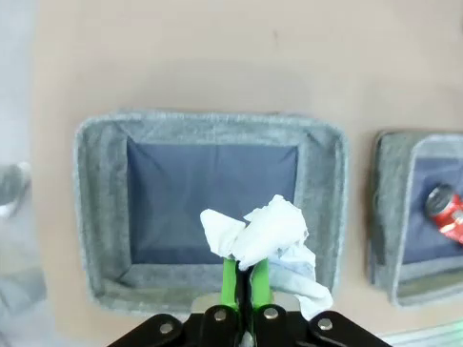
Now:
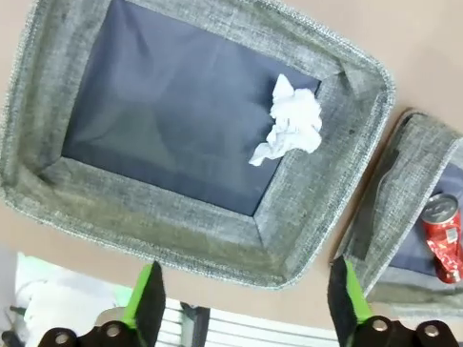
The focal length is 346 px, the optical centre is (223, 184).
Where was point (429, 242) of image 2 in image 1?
[442, 230]
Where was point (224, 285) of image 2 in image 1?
hidden
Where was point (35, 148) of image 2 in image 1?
[111, 264]
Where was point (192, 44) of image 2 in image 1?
[195, 156]
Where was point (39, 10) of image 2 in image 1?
[80, 174]
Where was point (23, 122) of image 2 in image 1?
[96, 249]
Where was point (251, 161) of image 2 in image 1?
hidden
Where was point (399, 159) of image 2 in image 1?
[382, 178]
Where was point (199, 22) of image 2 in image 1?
[193, 140]
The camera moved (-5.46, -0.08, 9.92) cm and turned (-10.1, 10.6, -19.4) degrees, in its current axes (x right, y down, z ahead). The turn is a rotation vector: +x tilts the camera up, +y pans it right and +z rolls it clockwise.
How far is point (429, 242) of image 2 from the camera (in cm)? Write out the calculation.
Match in image 1: (442, 230)
Lens distortion: too large to triangulate
Estimated depth ≈ 36.8 cm
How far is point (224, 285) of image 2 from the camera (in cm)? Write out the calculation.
Match in image 1: hidden, so can't triangulate
Estimated depth ≈ 39.7 cm
